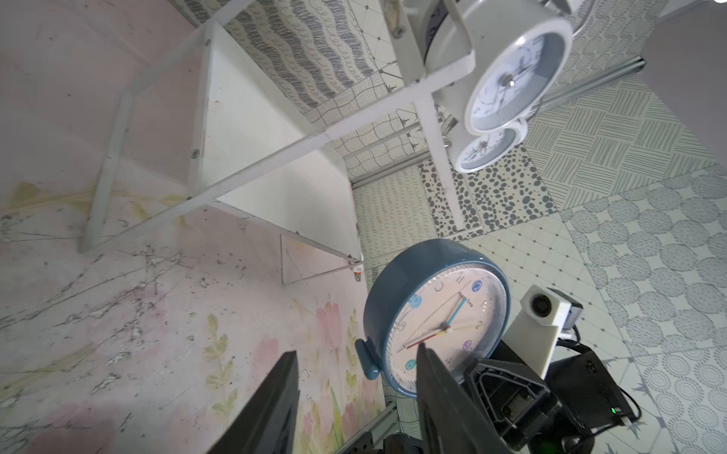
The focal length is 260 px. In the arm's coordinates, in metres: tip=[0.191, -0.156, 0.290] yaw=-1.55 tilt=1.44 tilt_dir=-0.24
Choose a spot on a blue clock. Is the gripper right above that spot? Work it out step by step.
Blue clock: at (437, 300)
Where the gripper would land: (18, 435)
Error right in the image ≈ 0.094 m
Error up in the image ≈ 0.069 m
Image right, in the arm's axes = (cos(yaw), sin(yaw)) = (cos(-1.55), sin(-1.55)) = (0.021, -1.000)
Image up, in the arm's axes = (-sin(yaw), cos(yaw)) = (1.000, 0.021)
Move = error right × image right + error up × image up = 0.094 × (0.021, -1.000) + 0.069 × (1.000, 0.021) = (0.071, -0.093) m
Target = tip + move = (0.191, -0.156) + (0.071, -0.093) = (0.262, -0.249) m
Length of the move = √(0.071² + (-0.093)²) = 0.117 m
Lined up (within 0.02 m)? 0.117 ≥ 0.02, so no
